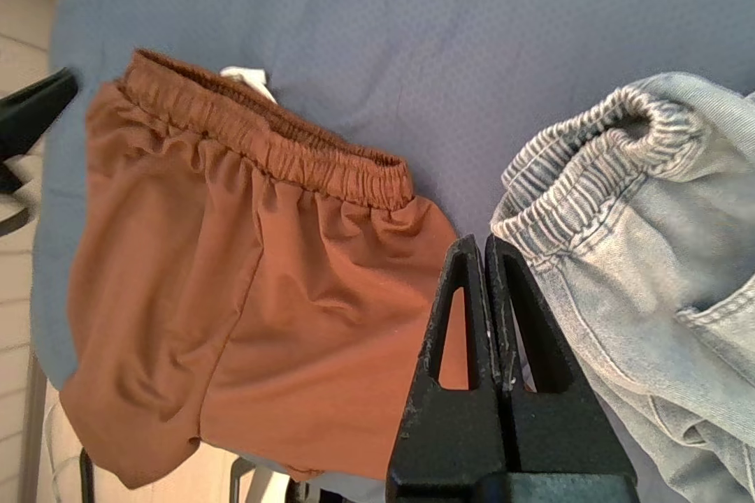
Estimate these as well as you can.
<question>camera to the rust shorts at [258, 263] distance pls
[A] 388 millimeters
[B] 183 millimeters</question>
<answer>A</answer>
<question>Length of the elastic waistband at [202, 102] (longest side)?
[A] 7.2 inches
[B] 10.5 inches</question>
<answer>B</answer>
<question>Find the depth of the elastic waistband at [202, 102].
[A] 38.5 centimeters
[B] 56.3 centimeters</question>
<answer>A</answer>
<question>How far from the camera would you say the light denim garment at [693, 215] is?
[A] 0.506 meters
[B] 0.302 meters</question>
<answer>B</answer>
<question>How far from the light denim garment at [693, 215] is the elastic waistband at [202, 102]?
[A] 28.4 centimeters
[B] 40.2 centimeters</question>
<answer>B</answer>
